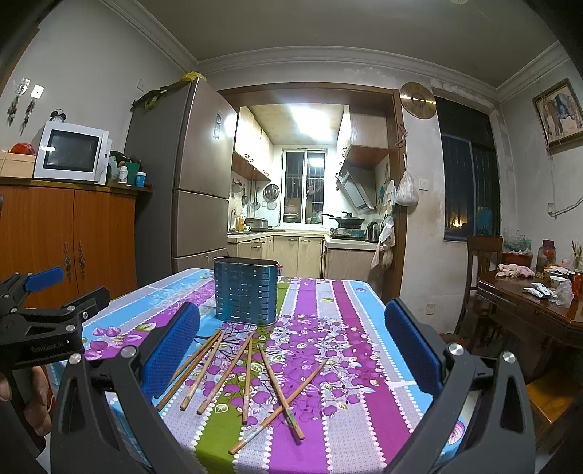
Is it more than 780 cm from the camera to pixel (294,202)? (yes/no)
No.
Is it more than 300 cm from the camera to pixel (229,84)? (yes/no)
No.
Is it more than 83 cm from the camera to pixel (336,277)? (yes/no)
Yes.
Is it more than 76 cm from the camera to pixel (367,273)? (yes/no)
Yes.
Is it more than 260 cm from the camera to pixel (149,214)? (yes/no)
No.
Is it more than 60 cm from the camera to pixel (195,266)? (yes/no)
Yes.
